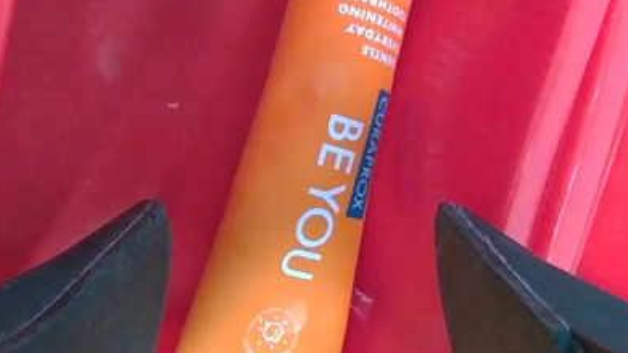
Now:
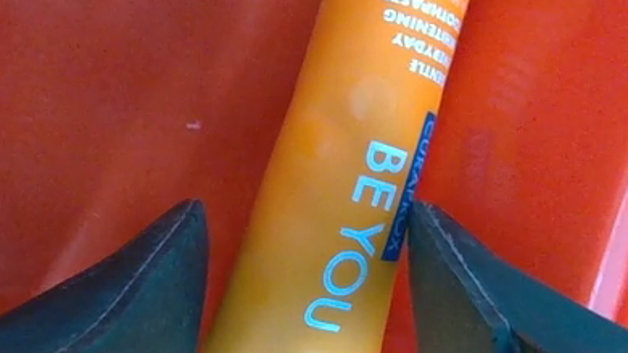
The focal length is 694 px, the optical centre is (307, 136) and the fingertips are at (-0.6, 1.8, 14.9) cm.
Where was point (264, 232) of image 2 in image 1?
[244, 193]
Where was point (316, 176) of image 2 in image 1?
[287, 145]
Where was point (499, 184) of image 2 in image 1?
[433, 149]
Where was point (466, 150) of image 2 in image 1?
[406, 120]
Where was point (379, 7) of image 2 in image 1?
[334, 2]
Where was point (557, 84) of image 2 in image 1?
[479, 63]
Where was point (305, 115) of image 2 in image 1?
[277, 93]
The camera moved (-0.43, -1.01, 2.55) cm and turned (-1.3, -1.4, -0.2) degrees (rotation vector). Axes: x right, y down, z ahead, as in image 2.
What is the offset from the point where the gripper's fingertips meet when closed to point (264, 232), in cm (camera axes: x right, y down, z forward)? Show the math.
In image 1: (244, 193)
Lens distortion: small
Without the rotation = (244, 193) rotated by (1.3, 1.4, 0.2) degrees = (261, 177)
Disparity in y = 177 - 232 = -55 px
Pixels from centre = 177 - 136 = 41 px
Depth = (focal length * move down - pixels from centre * move ahead) / disparity = (694 * (-1.01) - 41 * 2.55) / (-55) = (-700.94 - 104.55) / (-55) = -805.49 / (-55) = 14.6 cm
Right of the camera = (x - centre x) * depth / focal length = (264 - 307) * 14.6 / 694 = -0.9 cm
Down from the camera = (y - centre y) * depth / focal length = (232 - 136) * 14.6 / 694 = 2.0 cm
Offset = (right, down, depth) - fingertips = (-0.9, 2.0, 14.6) - (-0.6, 1.8, 14.9) = (-0.3, 0.2, -0.3) cm
If I closed now, would that point be between the fingertips? yes
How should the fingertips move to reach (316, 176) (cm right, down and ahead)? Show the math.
In image 1: (287, 145)
Lens distortion: small
Without the rotation = (287, 145) rotated by (1.3, 1.4, 0.2) degrees = (304, 129)
Disparity in y = 129 - 176 = -47 px
Pixels from centre = 129 - 136 = -7 px
Depth = (focal length * move down - pixels from centre * move ahead) / disparity = (694 * (-1.01) - (-7) * 2.55) / (-47) = (-700.94 - (-17.85)) / (-47) = -683.09 / (-47) = 14.5 cm
Right of the camera = (x - centre x) * depth / focal length = (316 - 307) * 14.5 / 694 = 0.2 cm
Down from the camera = (y - centre y) * depth / focal length = (176 - 136) * 14.5 / 694 = 0.8 cm
Offset = (right, down, depth) - fingertips = (0.2, 0.8, 14.5) - (-0.6, 1.8, 14.9) = (0.8, -1.0, -0.4) cm
If I closed now, would that point be between the fingertips? yes
